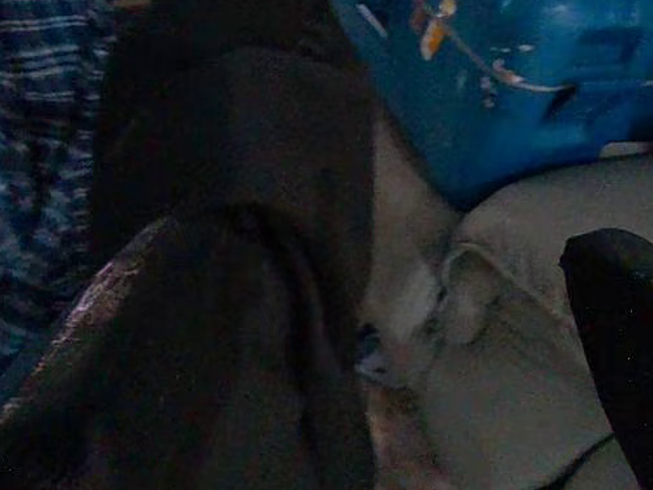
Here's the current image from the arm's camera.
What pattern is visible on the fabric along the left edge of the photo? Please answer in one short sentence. The fabric has a pattern of pale lines on a dark blue background.
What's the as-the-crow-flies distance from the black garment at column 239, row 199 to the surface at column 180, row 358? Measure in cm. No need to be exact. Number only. 4
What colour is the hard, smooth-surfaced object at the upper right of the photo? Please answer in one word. Blue
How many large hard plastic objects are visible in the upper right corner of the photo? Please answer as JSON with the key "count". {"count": 1}
